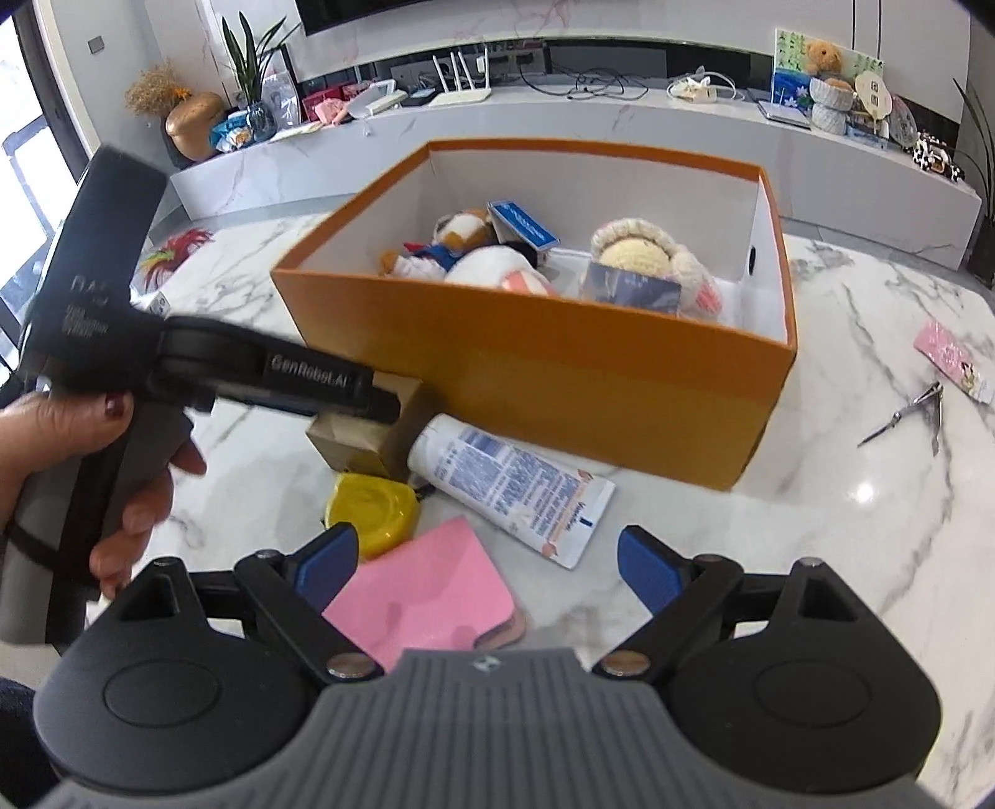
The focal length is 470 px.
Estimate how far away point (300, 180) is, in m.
1.533
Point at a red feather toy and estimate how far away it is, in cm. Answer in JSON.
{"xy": [170, 246], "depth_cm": 60.5}
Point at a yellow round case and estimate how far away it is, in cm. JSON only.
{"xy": [369, 508], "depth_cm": 24.9}
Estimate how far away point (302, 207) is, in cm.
156.3
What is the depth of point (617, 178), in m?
0.319
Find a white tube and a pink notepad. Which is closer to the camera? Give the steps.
White tube: at (510, 486), depth: about 24.7 cm
Pink notepad: at (423, 590), depth: about 21.4 cm
Depths: 21.4 < 24.7
Closer to the camera: pink notepad
